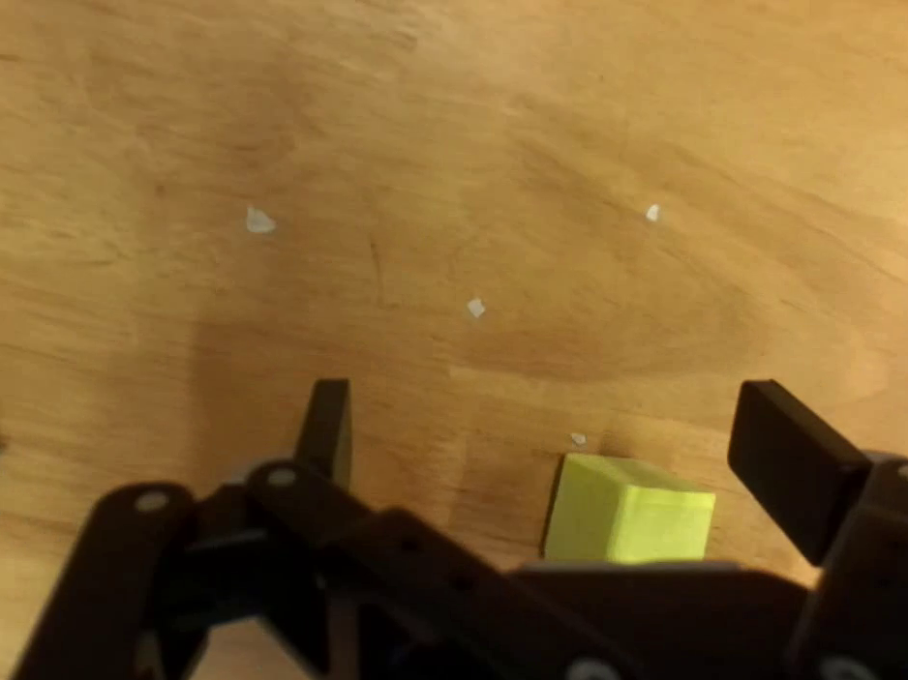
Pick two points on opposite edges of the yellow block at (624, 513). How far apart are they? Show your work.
True size: about 4.4 cm
Edge pixels: (553, 504), (710, 525)
Apparent size = sqrt((710 - 553)^2 + (525 - 504)^2) = 158 px
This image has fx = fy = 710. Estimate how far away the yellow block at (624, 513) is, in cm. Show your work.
Distance = focal length * true size / apparent size = 710 * 4.4 / 158 = 19.8 cm
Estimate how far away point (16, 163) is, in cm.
18.0
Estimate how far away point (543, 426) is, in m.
0.215
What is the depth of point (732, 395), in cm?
22.6
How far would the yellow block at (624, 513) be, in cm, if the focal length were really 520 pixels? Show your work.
Distance = focal length * true size / apparent size = 520 * 4.4 / 158 = 14.5 cm
